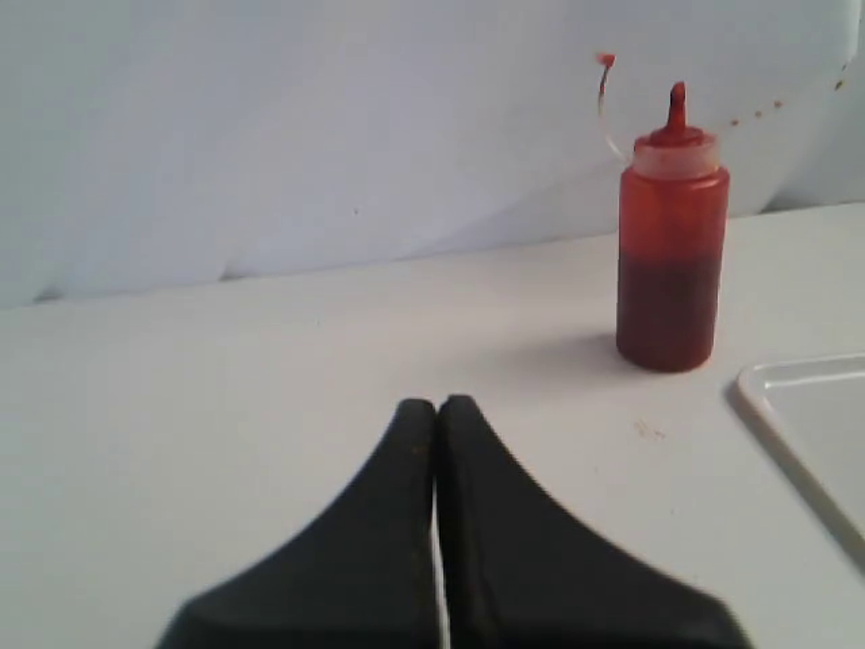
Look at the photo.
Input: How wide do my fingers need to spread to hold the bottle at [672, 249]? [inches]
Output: 2.7 in
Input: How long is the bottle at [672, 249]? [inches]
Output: 7.9 in
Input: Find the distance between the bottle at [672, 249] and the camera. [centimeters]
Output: 44.9 cm
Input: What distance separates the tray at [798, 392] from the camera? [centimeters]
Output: 45.5 cm
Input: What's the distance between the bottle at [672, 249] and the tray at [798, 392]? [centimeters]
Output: 13.0 cm
